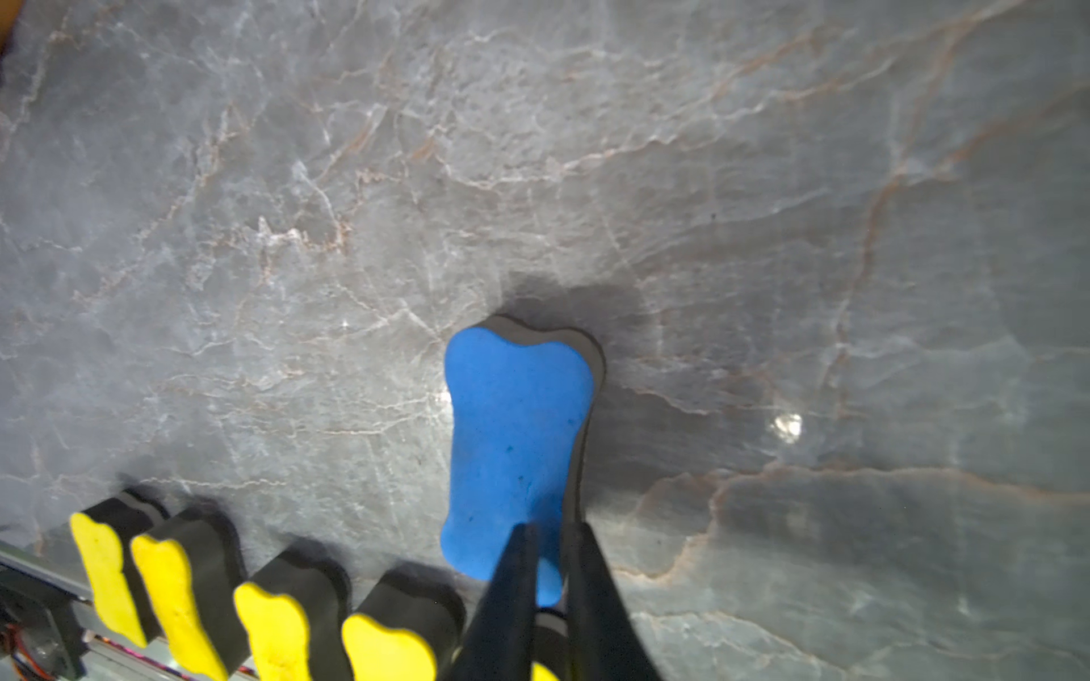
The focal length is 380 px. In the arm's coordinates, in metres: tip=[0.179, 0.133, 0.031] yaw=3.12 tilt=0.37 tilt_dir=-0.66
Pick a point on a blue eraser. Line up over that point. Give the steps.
Blue eraser: at (524, 389)
Going straight down, the gripper lands at: (549, 549)
Gap right in the image ≈ -0.008 m
Gap up in the image ≈ 0.038 m
Image right, in the arm's axes = (cos(yaw), sin(yaw)) = (cos(3.12), sin(3.12)) = (-1.000, 0.022)
Image up, in the arm's axes = (-sin(yaw), cos(yaw)) = (-0.022, -1.000)
Move = gap right · image right + gap up · image up = -0.008 · (-1.000, 0.022) + 0.038 · (-0.022, -1.000) = (0.007, -0.038) m
New position = tip + move = (0.179, 0.133) + (0.007, -0.038) = (0.186, 0.095) m
Length of the move = √(0.007² + (-0.038)²) = 0.039 m
Lined up before the move (within 0.02 m)? 0.039 ≥ 0.02, so no
